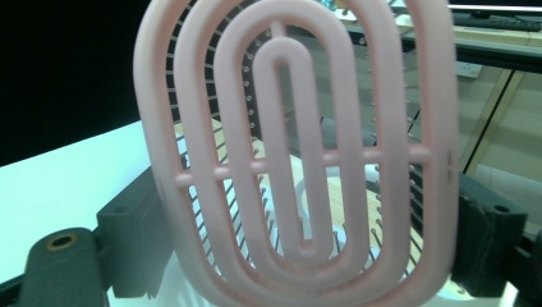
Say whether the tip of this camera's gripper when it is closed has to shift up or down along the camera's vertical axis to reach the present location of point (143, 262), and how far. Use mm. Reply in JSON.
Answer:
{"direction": "down", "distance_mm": 21}

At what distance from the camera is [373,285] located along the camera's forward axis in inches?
2.91

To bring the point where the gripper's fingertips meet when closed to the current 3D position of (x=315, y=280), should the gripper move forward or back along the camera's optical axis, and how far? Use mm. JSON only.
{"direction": "back", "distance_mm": 39}

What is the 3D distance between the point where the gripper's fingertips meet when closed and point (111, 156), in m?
0.34

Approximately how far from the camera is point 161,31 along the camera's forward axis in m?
0.07

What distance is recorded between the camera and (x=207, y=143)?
0.226 ft

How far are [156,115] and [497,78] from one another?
4.221 feet

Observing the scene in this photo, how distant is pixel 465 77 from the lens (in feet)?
3.45

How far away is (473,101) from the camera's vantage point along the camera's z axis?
3.519 feet

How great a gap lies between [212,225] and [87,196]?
29.4 centimetres

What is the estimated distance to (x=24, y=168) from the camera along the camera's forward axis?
1.128 feet

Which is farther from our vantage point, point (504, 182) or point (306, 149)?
point (504, 182)

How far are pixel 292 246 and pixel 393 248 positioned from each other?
0.084 feet

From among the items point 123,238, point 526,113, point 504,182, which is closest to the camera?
point 123,238

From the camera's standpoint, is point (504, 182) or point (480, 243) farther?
point (504, 182)

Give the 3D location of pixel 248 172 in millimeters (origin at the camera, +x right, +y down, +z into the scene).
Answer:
(-5, 5, 68)

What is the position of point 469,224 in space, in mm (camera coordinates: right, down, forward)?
(51, 18, 70)

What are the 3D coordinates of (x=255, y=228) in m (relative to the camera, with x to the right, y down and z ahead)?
(-0.004, 0.019, 0.072)

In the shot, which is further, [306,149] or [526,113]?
[526,113]

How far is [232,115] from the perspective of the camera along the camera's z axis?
0.219 feet

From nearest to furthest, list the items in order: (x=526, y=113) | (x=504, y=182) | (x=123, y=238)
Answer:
1. (x=123, y=238)
2. (x=526, y=113)
3. (x=504, y=182)

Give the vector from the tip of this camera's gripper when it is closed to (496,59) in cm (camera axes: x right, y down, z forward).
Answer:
(57.3, -24.8, 59.8)

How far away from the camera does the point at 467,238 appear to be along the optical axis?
0.234ft

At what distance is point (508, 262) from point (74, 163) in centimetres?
42.2

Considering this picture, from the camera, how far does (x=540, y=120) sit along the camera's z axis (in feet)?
3.21

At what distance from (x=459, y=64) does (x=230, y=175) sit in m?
1.25

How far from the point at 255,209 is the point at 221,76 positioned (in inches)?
1.33
